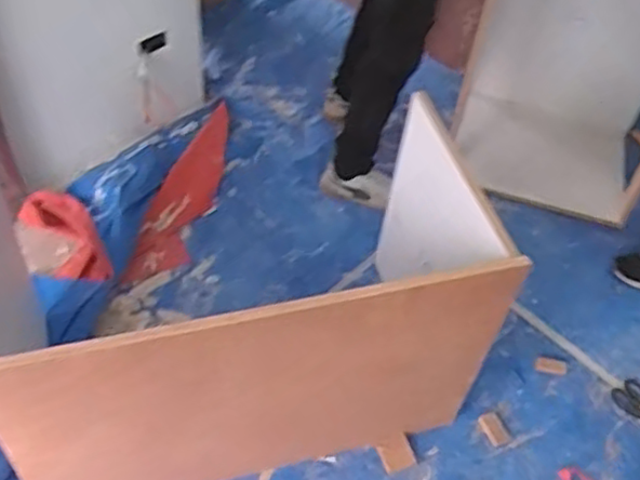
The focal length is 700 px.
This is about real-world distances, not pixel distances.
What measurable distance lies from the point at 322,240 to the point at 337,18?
42.04 inches

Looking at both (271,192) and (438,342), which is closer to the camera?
(438,342)

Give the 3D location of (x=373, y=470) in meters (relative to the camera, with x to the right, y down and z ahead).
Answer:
(0.117, 0.495, 1.489)

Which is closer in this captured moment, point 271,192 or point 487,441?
point 487,441

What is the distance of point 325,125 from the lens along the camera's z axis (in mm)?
2149

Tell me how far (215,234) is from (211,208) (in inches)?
3.72

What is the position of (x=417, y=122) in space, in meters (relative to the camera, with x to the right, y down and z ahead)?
(0.211, -0.249, 1.493)

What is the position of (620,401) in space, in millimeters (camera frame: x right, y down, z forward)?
(726, 390, 1654)

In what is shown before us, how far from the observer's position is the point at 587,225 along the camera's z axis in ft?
6.525

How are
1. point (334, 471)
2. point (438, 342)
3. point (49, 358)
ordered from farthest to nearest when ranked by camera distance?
point (334, 471) > point (438, 342) > point (49, 358)

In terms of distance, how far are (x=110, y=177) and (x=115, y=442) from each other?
0.842 m

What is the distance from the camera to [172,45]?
195.5 centimetres

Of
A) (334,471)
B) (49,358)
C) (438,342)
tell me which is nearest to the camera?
(49,358)

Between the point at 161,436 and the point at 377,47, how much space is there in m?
1.055

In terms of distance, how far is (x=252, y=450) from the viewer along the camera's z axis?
4.570ft

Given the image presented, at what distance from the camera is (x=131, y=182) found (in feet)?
6.161

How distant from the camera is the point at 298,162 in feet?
6.817

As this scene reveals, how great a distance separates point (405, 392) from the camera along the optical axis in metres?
1.404

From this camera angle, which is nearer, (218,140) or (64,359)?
(64,359)

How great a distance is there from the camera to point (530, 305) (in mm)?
1811

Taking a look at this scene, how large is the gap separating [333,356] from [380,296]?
157mm

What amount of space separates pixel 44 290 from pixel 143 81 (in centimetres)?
63.1

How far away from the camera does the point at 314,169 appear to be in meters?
2.064
